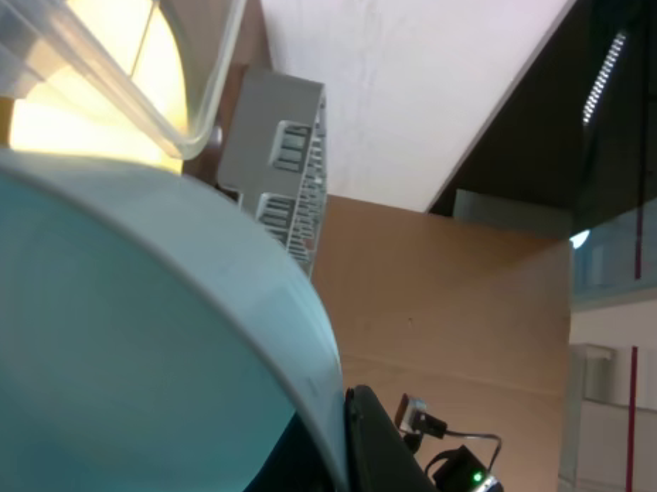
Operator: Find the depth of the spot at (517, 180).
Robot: 40.4 inches
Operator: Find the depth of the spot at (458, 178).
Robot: 41.0 inches
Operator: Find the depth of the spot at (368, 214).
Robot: 48.3 inches
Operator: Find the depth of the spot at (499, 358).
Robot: 45.8 inches
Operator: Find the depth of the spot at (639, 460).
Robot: 83.7 inches
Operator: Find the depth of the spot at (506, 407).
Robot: 45.0 inches
